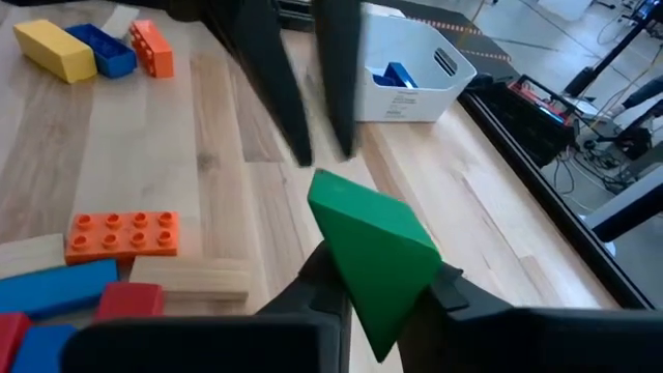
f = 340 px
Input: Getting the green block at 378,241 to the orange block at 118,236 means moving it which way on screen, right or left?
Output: Left.
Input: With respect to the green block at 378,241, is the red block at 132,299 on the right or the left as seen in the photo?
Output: Left.
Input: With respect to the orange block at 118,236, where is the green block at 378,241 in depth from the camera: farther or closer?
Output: Closer.
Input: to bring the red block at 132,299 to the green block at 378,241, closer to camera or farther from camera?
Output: Closer.
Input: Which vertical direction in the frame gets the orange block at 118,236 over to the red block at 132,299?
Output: Down.
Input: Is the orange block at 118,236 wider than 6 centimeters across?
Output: No.
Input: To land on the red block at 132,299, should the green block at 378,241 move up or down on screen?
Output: Down.
